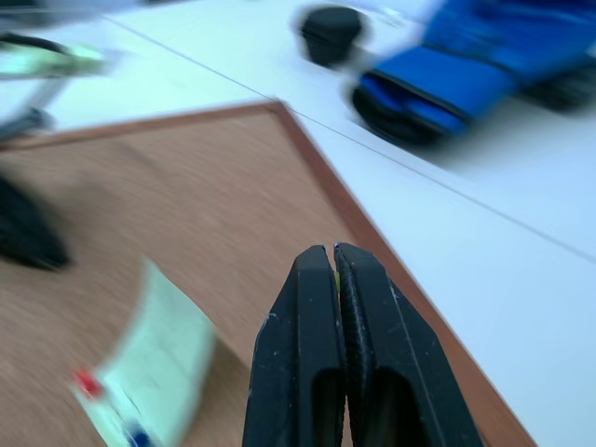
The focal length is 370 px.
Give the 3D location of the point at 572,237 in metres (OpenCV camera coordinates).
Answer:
(0.188, 0.008, 0.244)

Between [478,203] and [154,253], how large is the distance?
0.753ft

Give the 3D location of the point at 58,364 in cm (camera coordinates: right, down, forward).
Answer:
(-11.2, 6.7, 17.4)

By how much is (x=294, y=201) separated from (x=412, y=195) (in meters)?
0.090

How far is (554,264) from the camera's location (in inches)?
8.93

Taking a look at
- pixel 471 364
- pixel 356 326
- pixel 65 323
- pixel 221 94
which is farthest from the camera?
pixel 221 94

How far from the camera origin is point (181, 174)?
285mm

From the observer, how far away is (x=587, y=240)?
24.2 cm

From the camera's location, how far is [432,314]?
0.189m

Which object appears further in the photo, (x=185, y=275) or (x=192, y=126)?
(x=192, y=126)

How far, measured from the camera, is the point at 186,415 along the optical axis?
156mm

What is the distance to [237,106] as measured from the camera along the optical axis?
373mm

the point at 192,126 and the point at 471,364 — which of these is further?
the point at 192,126

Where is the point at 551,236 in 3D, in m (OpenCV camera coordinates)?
(0.176, 0.007, 0.246)

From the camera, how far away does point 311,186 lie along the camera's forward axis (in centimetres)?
27.4

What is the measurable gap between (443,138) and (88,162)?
11.41 inches

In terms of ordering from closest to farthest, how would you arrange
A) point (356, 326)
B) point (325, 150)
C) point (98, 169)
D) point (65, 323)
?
point (356, 326) → point (65, 323) → point (98, 169) → point (325, 150)

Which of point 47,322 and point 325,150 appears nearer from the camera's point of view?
point 47,322

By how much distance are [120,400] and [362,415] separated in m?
0.139

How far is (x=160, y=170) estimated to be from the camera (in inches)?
11.39

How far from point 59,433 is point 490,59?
0.407 m

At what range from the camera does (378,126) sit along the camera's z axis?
0.341m
